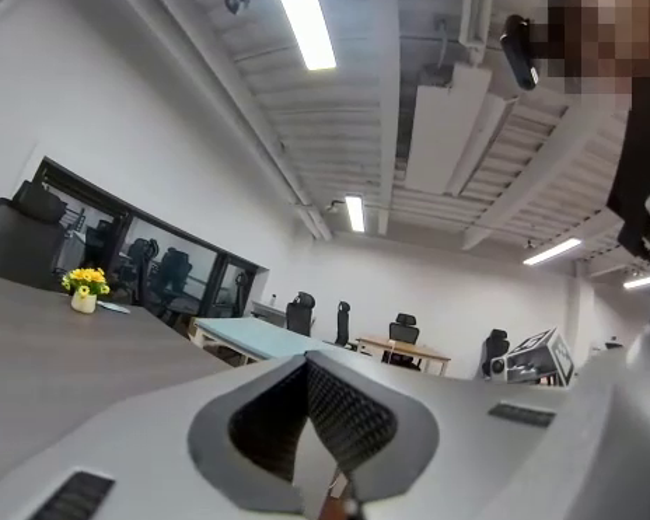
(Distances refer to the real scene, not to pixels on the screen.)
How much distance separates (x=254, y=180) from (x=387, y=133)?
195.6cm

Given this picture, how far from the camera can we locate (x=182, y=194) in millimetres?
1776

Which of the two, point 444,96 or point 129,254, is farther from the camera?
point 129,254

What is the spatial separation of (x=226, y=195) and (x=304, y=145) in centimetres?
121.3

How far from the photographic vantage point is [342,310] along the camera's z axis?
121.05 inches

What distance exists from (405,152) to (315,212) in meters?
1.63

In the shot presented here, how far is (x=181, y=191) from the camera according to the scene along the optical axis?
1753mm

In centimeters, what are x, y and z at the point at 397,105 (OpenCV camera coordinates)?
(59.0, -117.8, 137.4)

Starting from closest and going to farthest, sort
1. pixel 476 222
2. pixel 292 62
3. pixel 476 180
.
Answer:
pixel 292 62 → pixel 476 180 → pixel 476 222

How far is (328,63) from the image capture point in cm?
91.5

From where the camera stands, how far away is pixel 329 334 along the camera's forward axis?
3.92 metres

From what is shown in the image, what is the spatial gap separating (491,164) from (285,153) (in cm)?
232.9

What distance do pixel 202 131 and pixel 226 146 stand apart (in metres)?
0.40

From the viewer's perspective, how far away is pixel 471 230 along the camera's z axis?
3403 mm

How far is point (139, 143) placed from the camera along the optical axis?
1.20 m

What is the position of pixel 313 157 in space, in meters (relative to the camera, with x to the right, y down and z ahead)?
(-0.146, -1.431, 2.745)

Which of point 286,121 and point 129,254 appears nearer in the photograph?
point 129,254

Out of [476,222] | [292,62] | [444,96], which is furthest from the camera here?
[476,222]

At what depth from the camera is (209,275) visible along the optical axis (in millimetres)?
2836

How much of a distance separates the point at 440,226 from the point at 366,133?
2530mm

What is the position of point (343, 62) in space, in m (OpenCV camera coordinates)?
(0.201, -1.606, 1.317)

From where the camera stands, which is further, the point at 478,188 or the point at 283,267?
the point at 283,267

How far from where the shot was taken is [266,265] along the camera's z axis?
3.67 meters
